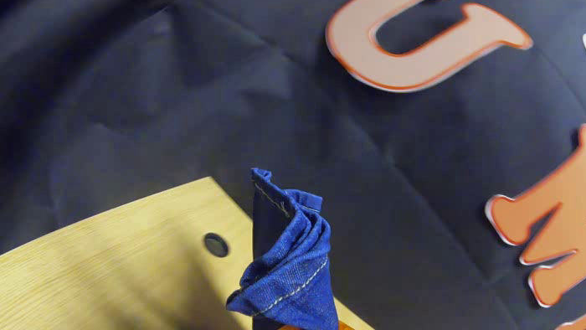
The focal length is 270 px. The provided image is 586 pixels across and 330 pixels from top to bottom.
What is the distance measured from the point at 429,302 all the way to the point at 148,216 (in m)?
0.606

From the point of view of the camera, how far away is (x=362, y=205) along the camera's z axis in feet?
1.513

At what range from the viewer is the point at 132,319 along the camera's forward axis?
0.787 feet

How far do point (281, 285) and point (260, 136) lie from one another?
44.8 centimetres

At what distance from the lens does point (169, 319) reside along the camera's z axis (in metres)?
0.279

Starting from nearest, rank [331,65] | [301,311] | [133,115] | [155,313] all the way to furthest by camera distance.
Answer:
[301,311], [155,313], [331,65], [133,115]

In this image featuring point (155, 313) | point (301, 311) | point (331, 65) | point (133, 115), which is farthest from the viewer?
point (133, 115)

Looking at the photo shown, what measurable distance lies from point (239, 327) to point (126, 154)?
520 mm

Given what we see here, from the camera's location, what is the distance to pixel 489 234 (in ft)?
1.221

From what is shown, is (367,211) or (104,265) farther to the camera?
(367,211)

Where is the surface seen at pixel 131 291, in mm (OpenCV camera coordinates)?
(-226, 178, 275)

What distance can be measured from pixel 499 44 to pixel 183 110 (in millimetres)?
640

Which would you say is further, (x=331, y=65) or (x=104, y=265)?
(x=331, y=65)

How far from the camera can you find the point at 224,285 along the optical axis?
1.342ft

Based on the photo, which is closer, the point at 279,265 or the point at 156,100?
the point at 279,265

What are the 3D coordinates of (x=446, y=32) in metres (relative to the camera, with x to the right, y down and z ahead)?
(0.241, -0.269, 0.346)

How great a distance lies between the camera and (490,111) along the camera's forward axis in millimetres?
342

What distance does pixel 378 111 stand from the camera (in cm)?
41.7

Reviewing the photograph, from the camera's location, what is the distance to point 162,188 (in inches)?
24.93

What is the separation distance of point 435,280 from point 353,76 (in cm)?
46.9

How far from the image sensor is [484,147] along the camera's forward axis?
0.357 m

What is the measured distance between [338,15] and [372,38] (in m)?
0.085

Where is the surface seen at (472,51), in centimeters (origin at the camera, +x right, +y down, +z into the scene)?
(28.4, -23.4, 33.7)
